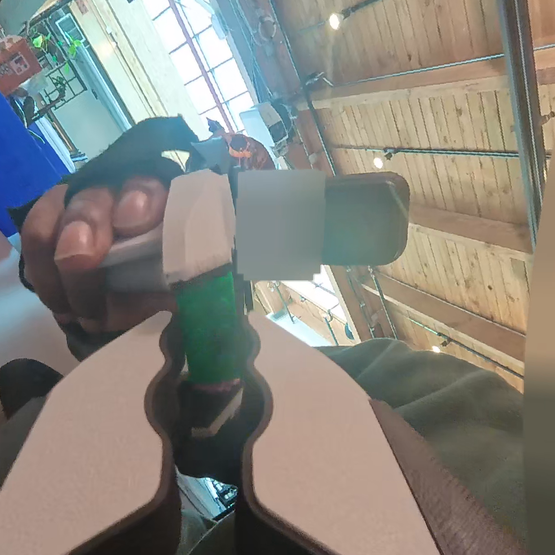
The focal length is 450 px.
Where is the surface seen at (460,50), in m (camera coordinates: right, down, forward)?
(1.200, -1.480, 3.658)

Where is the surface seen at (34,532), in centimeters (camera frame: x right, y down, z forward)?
(-3.5, 3.7, 5.7)

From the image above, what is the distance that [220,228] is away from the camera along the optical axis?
0.428 feet

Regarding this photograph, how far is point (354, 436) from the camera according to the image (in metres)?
0.08

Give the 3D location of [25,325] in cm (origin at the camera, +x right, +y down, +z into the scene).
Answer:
(-23.8, 4.7, 39.6)

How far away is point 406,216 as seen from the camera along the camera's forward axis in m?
0.24

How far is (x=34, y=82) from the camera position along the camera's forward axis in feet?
3.29

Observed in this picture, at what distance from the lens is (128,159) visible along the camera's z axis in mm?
166

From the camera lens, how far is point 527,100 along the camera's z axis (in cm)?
290.2

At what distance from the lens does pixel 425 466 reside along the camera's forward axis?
79mm

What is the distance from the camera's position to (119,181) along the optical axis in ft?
0.53

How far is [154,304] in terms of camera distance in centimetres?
20.0
